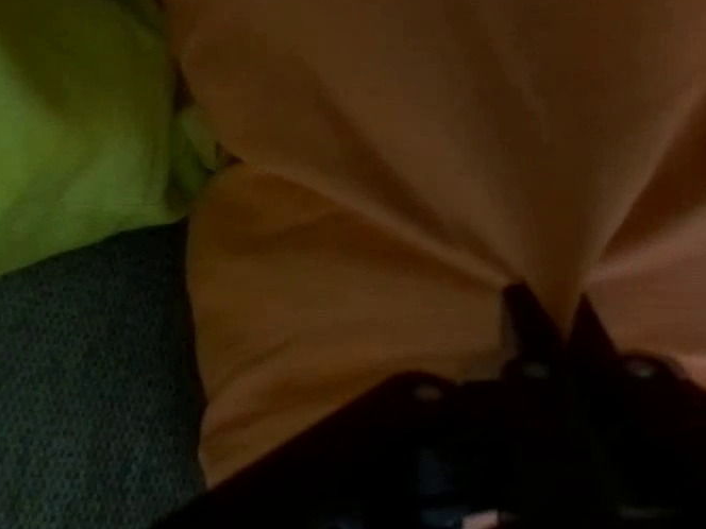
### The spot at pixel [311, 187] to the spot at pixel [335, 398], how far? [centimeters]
5.8 centimeters

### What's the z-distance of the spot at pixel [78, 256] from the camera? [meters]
0.316 meters

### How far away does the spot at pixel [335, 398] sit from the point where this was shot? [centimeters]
21.5 centimeters

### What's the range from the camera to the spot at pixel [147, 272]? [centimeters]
32.4 centimeters

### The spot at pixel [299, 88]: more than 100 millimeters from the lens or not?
Yes

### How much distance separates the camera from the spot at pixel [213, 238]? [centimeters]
25.1 centimeters

